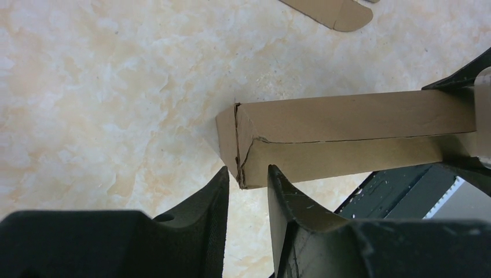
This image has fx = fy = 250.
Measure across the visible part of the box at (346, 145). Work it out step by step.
Physical size ≈ 5.8 cm
Opposite edges: (343, 96), (349, 174)
Size in the image = √((349 − 343)² + (174 − 96)²) = 78 px
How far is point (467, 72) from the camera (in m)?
0.176
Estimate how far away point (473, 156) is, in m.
0.196
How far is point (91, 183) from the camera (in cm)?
32.3
